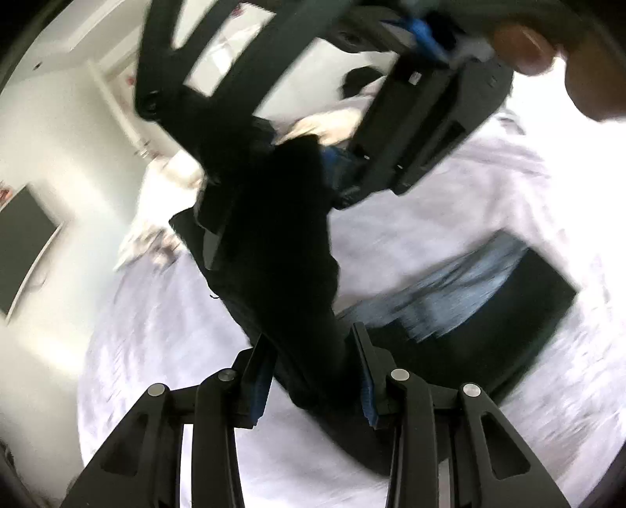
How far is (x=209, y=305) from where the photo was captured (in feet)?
1.287

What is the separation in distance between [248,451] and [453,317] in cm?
28.3

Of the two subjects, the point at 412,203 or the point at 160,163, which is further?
the point at 160,163

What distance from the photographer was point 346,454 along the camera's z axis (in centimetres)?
18.7

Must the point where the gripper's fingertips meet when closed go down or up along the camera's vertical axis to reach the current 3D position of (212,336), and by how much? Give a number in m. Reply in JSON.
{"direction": "down", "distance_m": 0.078}

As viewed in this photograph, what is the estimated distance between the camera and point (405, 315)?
0.260 metres

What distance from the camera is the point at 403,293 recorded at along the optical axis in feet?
0.922

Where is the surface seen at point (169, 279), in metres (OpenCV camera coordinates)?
(-0.341, 0.035, 0.497)

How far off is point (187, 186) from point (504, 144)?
813 millimetres

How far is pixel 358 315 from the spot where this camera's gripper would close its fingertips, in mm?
167

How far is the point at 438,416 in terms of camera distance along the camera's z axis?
0.064 metres

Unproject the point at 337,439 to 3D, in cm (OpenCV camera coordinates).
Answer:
(2.3, 17.9, 20.0)

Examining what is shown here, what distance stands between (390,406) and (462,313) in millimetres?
214

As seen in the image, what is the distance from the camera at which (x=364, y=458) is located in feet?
0.582

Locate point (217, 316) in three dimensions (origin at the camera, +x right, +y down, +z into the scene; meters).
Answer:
(-0.160, 0.085, 0.369)

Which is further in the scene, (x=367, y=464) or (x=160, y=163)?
(x=160, y=163)

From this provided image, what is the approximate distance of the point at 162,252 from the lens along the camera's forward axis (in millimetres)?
553

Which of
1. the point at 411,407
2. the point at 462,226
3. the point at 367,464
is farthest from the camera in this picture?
the point at 462,226

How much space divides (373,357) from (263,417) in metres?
0.223

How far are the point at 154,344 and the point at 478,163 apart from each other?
75.6 centimetres

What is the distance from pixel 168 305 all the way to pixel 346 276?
0.374 m

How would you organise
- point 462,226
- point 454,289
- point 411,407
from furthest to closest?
point 462,226 → point 454,289 → point 411,407

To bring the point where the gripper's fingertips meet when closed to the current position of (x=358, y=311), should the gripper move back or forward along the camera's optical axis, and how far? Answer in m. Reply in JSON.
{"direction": "forward", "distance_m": 0.159}

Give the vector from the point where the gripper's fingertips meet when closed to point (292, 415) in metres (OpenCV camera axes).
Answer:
(-0.025, 0.135, 0.103)

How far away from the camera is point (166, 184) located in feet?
1.811

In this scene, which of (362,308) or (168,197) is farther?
(168,197)

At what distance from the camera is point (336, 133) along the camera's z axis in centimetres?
53.7
